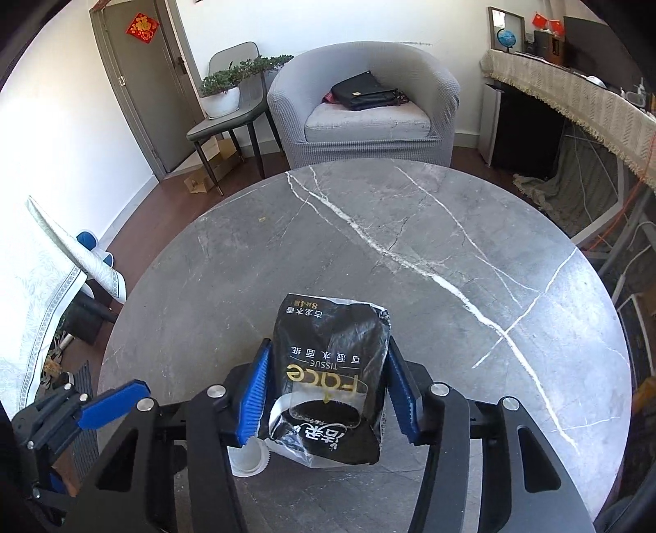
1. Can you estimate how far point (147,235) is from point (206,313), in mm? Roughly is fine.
1538
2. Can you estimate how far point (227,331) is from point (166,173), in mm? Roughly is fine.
2458
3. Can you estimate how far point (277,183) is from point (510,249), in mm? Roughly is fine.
254
